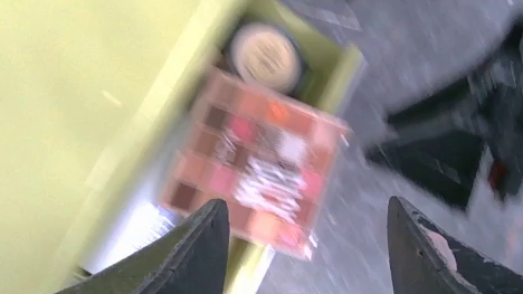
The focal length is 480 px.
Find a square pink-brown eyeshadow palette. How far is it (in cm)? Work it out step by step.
Location: (257, 155)
Edge pixels: (234, 234), (283, 96)
Apparent size = √((283 - 234)² + (234 - 96)²) = 146 px
Physical size ≈ 10.2 cm
Distance = focal length × physical size / apparent size = 480 × 10.2 / 146 = 33.5 cm
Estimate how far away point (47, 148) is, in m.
0.185
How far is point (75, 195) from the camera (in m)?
0.189
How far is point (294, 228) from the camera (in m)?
0.329
